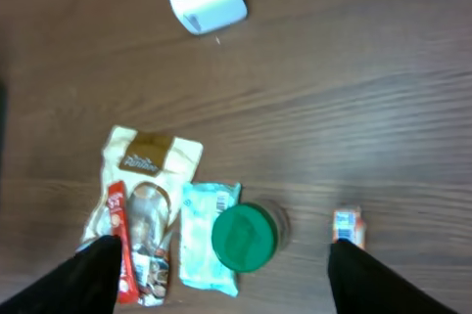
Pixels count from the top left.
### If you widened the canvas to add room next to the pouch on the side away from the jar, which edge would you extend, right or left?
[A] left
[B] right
A

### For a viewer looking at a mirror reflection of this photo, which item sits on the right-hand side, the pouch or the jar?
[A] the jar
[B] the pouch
B

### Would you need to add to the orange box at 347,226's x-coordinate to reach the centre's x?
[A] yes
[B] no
B

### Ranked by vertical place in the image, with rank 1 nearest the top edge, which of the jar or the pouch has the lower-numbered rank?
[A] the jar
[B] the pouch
B

